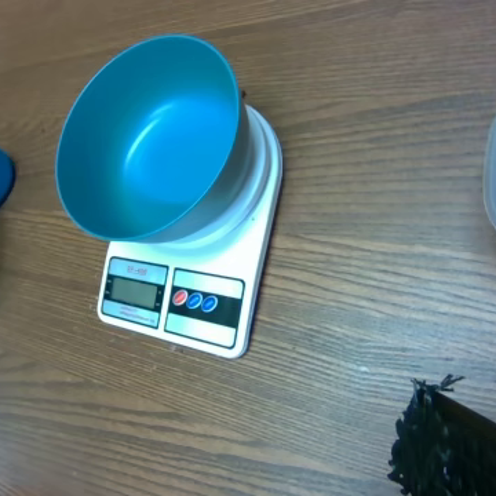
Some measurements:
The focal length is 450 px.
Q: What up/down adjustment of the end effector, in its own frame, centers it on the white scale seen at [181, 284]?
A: 116 millimeters down
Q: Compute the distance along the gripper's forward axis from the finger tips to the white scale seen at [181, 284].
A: 260 millimeters
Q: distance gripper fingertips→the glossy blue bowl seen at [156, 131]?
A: 342 millimeters
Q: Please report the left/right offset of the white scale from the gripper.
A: 10 millimeters to the left
